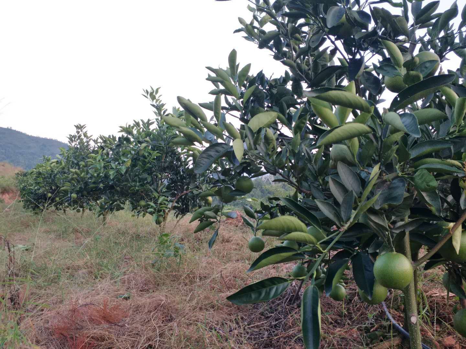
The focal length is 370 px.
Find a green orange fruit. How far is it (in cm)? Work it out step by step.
Position in the image: (393, 270)
Edge pixels: (375, 260), (411, 280)
Apparent size = sqrt((411 - 375)**2 + (280 - 260)**2) = 41 px
Actual size ~ 6.8 cm
Depth = focal length * actual size / apparent size = 370 * 6.8 / 41 = 61.4 cm
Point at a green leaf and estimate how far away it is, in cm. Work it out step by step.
Position in the image: (420, 90)
Edge pixels: (390, 106), (454, 74)
Apparent size = sqrt((454 - 390)**2 + (106 - 74)**2) = 72 px
Actual size ~ 11.5 cm
Depth = focal length * actual size / apparent size = 370 * 11.5 / 72 = 59.1 cm
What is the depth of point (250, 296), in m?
0.620
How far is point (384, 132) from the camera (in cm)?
65.7
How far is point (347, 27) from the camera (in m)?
0.884
